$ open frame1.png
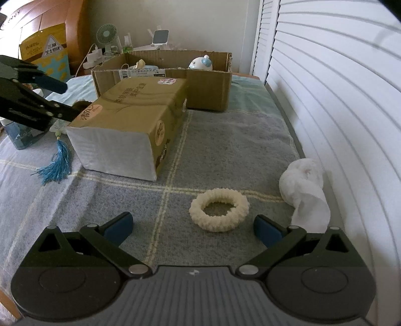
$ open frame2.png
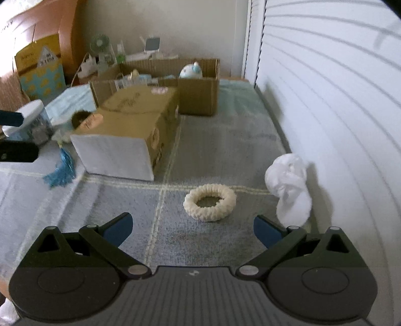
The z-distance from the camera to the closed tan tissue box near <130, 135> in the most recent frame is 16.4cm.
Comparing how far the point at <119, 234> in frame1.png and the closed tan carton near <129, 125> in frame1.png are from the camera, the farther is the closed tan carton near <129, 125> in frame1.png.
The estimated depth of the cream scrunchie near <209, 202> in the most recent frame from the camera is 17.6cm.
